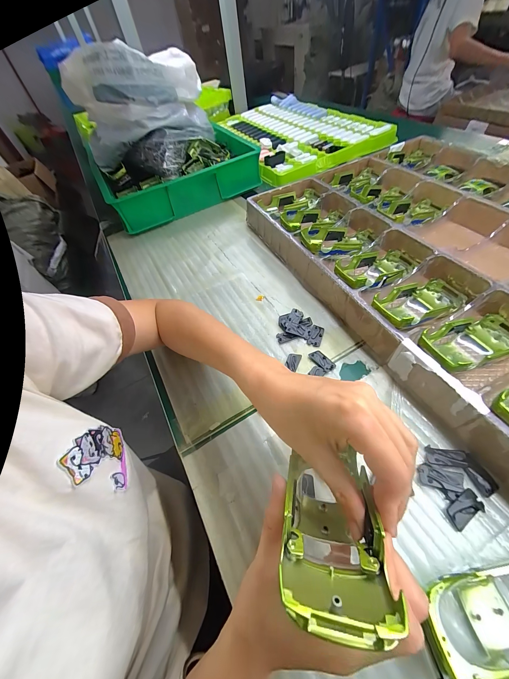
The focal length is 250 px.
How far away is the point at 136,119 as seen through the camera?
561mm

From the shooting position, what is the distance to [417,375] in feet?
0.852

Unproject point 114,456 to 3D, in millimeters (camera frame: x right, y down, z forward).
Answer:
(-129, 107, 226)

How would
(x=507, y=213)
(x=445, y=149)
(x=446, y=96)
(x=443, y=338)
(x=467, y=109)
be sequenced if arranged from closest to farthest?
(x=443, y=338), (x=507, y=213), (x=445, y=149), (x=467, y=109), (x=446, y=96)

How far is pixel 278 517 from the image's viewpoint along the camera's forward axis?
15.5 cm

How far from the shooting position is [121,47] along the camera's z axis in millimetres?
474

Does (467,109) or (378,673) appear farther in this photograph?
(467,109)

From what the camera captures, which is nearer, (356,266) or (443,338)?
(443,338)

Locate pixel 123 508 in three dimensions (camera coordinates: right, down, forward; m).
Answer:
(-0.115, 0.148, 0.215)

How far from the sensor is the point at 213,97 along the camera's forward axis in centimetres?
102.0

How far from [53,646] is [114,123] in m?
0.844

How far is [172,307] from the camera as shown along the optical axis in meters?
0.305

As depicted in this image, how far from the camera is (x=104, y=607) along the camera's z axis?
0.557 feet

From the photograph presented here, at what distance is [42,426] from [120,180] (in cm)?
71.5

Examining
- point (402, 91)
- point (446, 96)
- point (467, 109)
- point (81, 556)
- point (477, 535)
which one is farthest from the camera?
point (402, 91)

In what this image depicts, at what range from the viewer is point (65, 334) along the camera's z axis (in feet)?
0.684

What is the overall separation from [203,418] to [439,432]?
256mm

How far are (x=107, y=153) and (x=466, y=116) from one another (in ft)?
5.503

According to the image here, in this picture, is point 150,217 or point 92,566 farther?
point 150,217

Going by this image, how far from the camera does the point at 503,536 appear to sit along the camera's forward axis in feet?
0.668

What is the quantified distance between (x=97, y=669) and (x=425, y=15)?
2.511 meters

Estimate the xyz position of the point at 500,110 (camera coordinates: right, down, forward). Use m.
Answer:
(1.103, -1.028, 1.106)

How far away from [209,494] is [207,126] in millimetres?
813
